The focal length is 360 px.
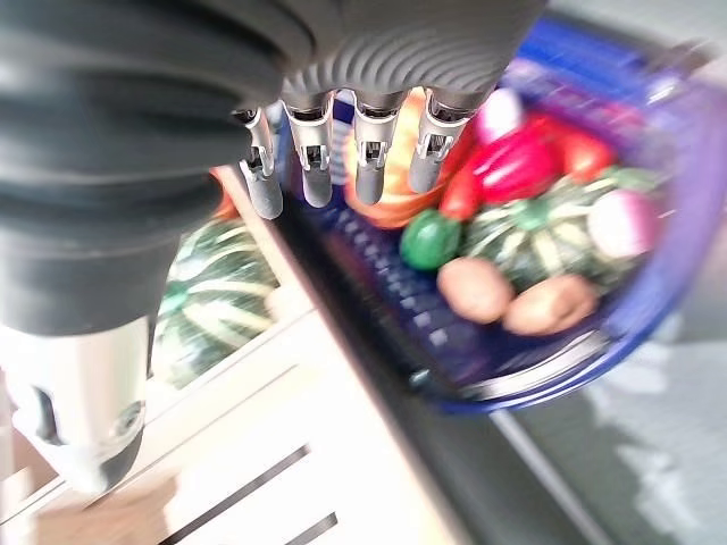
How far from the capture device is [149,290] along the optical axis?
0.199 feet

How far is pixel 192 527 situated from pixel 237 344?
0.272 metres

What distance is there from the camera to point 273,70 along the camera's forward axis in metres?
0.058

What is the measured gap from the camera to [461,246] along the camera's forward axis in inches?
19.66

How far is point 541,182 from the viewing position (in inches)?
16.94

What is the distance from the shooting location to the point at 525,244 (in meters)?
0.450

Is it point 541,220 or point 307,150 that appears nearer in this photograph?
point 307,150

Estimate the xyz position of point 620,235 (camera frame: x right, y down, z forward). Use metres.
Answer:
(0.305, -0.060, 0.399)

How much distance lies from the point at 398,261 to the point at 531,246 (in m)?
0.174

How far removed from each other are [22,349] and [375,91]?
0.284 feet

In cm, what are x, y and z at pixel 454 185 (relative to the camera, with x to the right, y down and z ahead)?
(14.4, -13.8, 47.4)

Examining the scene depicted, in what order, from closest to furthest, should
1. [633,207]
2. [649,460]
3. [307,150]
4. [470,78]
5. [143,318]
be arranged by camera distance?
[143,318]
[470,78]
[307,150]
[633,207]
[649,460]

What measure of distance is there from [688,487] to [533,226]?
510 millimetres

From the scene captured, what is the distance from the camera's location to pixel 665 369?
58.1cm

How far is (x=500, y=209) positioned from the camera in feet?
1.536

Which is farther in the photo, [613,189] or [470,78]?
[613,189]

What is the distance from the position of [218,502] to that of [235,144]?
0.526m

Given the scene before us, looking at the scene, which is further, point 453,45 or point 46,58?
point 453,45

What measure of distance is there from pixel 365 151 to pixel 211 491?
484 mm

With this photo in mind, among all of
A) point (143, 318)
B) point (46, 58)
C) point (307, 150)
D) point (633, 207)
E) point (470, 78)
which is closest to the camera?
point (46, 58)

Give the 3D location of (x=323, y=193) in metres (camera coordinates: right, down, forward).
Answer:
(-0.012, -0.048, 0.180)

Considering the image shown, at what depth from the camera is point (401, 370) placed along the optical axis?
36.3cm

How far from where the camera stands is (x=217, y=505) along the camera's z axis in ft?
1.529
